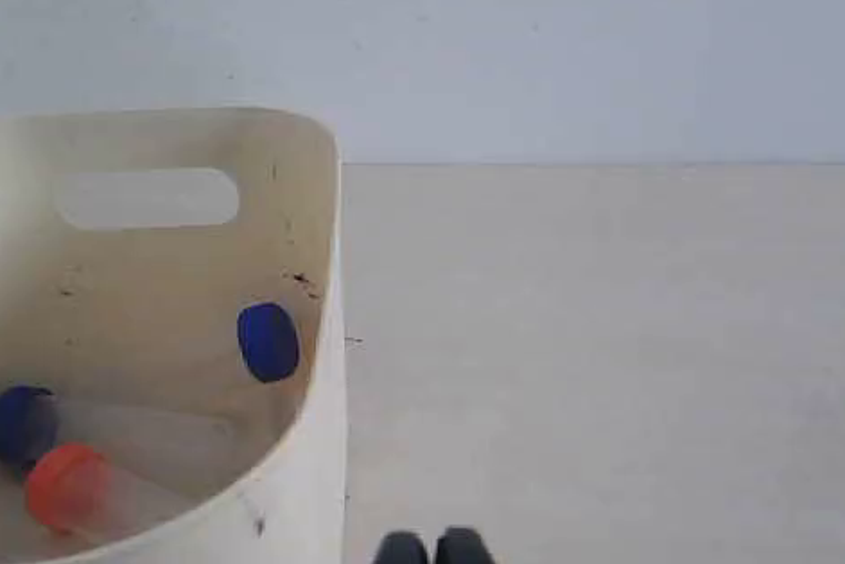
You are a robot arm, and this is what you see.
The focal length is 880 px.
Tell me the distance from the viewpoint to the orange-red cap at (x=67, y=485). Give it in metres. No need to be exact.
The distance between the lens and the orange-red cap at (x=67, y=485) is 0.36 metres.
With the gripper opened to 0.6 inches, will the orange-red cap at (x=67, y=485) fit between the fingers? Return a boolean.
False
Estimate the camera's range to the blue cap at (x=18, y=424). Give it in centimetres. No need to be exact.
From the viewpoint of this photo, the blue cap at (x=18, y=424) is 39 centimetres away.
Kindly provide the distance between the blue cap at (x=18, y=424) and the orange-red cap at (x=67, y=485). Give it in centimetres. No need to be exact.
The 3D distance between the blue cap at (x=18, y=424) and the orange-red cap at (x=67, y=485) comes to 5 centimetres.
